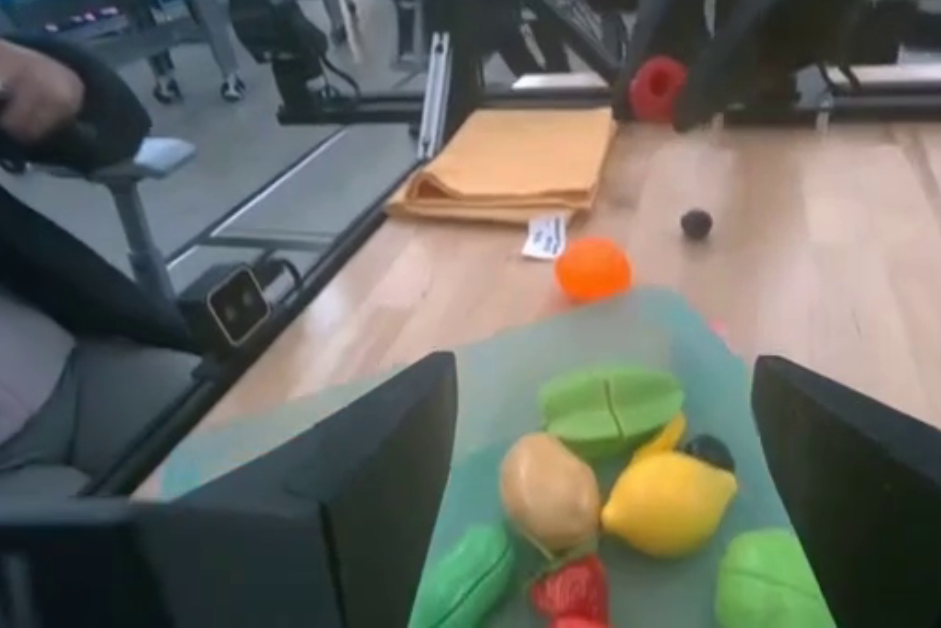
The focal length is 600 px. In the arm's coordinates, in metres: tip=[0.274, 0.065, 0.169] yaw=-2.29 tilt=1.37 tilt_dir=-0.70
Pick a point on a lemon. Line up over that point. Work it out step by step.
Lemon: pixel (667, 500)
Where the gripper would land: below the image
Offset right in the image: about 0.024 m
Offset up in the image: about 0.082 m
Image right, in the arm's axes = (cos(yaw), sin(yaw)) = (cos(-2.29), sin(-2.29)) = (-0.659, -0.752)
Image up, in the arm's axes = (-sin(yaw), cos(yaw)) = (0.752, -0.659)
Move = offset right * image right + offset up * image up = 0.024 * (-0.659, -0.752) + 0.082 * (0.752, -0.659) = (0.046, -0.072) m
New position = tip + move = (0.274, 0.065) + (0.046, -0.072) = (0.320, -0.007) m
Distance to move = sqrt(0.046^2 + (-0.072)^2) = 0.085 m
Lined up already (within 0.02 m)? 0.085 >= 0.02, so no
